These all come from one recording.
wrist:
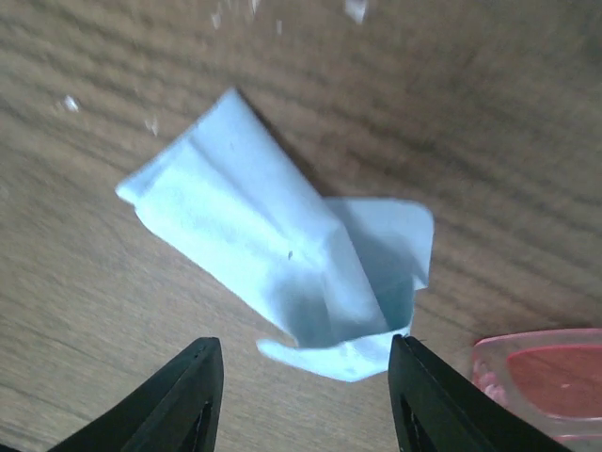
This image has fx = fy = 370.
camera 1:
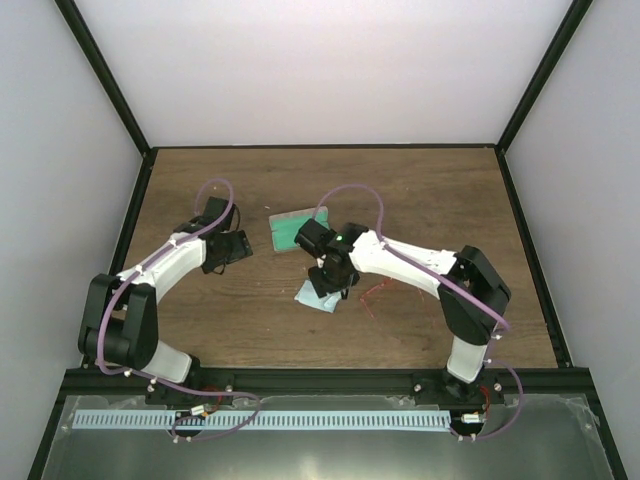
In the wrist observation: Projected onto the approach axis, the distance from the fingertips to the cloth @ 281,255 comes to 6 cm.
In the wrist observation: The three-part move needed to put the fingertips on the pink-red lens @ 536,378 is 11 cm to the right, 6 cm down and 5 cm forward.
